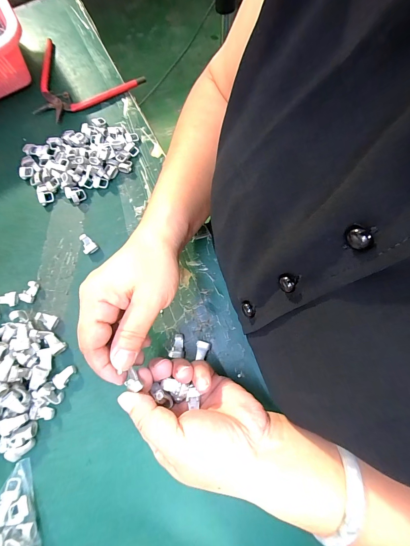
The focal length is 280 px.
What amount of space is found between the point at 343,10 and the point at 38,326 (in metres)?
0.350

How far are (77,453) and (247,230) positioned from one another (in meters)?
0.268

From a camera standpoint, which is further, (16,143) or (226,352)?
(16,143)

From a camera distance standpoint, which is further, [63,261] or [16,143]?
[16,143]

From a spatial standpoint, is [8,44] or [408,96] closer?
[408,96]

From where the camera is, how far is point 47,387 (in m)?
0.284

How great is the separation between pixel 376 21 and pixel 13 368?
0.361m

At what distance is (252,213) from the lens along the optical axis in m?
0.173

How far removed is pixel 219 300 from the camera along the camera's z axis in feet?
0.987

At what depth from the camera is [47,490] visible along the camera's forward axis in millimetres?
275

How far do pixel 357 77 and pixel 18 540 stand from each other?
41.5 centimetres

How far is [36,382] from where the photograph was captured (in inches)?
11.04

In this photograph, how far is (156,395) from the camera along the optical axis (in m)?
0.219

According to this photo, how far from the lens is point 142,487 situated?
10.73 inches

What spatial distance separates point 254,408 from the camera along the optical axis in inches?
8.24

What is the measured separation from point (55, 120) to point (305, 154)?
0.355 meters

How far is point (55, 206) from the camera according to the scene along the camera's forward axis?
1.097 ft

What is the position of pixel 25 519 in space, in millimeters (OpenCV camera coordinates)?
(-159, 217, 263)

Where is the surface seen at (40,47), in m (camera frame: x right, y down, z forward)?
(-0.249, -0.341, 0.401)

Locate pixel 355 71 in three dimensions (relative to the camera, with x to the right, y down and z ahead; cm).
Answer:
(7.0, -9.4, 12.3)

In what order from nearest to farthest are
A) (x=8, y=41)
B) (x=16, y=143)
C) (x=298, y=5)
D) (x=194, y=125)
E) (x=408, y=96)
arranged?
(x=408, y=96), (x=298, y=5), (x=194, y=125), (x=8, y=41), (x=16, y=143)

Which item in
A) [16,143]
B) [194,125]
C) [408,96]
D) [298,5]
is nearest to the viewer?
[408,96]

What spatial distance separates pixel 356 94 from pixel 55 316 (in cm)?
32.1
